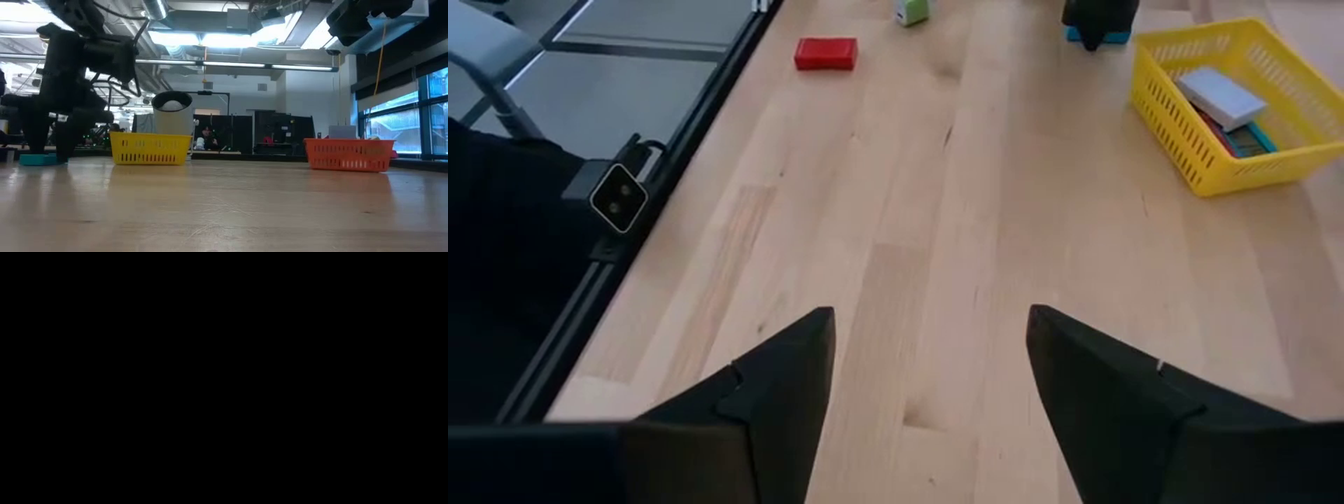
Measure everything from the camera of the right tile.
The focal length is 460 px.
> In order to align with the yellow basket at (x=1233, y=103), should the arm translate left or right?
To reach the yellow basket at (x=1233, y=103), the hand has to go right.
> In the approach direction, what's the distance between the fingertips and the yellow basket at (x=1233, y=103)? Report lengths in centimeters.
In the pointing direction, the distance still to close between the jaws and the yellow basket at (x=1233, y=103) is 29.2 cm.
